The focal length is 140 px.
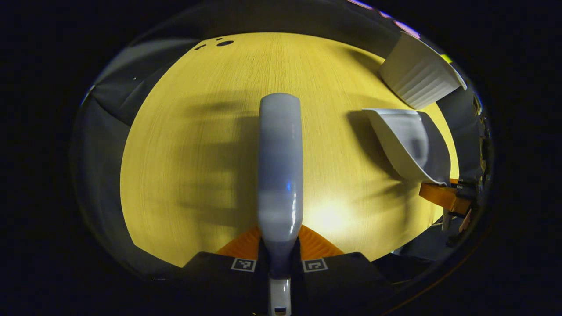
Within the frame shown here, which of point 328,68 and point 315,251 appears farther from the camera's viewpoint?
point 328,68

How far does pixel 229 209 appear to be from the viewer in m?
0.148

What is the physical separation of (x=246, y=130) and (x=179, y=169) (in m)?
0.109

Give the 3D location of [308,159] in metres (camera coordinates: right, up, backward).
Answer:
(0.033, 0.001, -0.169)

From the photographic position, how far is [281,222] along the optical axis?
9.4 cm

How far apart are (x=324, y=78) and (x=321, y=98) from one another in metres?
0.063

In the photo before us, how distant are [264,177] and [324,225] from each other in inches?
4.43

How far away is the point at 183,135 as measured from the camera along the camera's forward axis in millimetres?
161

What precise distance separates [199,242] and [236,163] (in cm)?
13.6

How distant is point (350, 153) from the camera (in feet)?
0.575

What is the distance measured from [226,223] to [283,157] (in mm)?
117

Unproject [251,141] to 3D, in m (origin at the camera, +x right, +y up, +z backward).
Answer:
(-0.035, 0.026, -0.167)

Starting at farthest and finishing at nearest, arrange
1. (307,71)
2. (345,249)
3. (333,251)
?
(307,71) → (345,249) → (333,251)

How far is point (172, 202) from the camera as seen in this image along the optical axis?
0.141 meters

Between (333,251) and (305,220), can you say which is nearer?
(333,251)

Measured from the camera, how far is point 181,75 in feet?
0.592

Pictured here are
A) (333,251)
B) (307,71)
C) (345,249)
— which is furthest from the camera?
(307,71)

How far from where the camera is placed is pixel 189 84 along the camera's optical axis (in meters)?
0.179

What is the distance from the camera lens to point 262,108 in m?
0.118

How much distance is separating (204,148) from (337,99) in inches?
8.51

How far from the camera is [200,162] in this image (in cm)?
15.6

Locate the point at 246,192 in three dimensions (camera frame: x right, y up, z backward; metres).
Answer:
(-0.039, -0.042, -0.154)

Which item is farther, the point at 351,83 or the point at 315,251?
the point at 351,83
